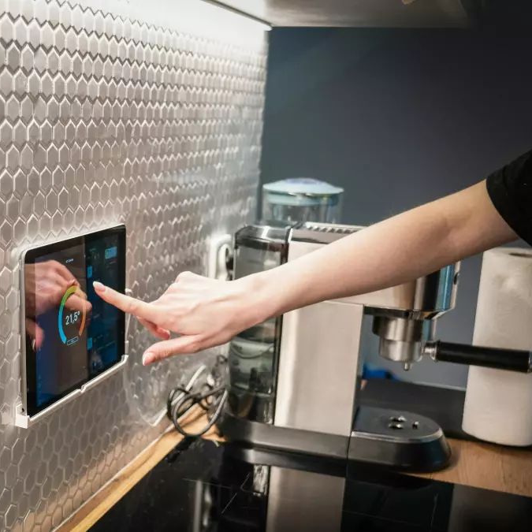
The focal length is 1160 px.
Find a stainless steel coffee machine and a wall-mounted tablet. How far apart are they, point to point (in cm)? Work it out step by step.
Stainless steel coffee machine: pixel (328, 362), depth ≈ 137.5 cm
Wall-mounted tablet: pixel (70, 316), depth ≈ 115.8 cm
Gap across the image ≈ 30.3 cm
Depth gap = 137.5 − 115.8 = 21.7 cm
Straight-line distance = √(gap across the image² + depth gap²) = √(30.3² + 21.7²) = 37.3 cm
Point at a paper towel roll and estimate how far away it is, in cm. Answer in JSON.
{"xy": [512, 328], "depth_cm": 143.4}
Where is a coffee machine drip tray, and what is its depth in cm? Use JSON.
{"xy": [398, 440], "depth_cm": 135.7}
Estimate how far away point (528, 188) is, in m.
0.994
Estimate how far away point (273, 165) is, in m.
1.831
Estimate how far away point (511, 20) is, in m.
1.644
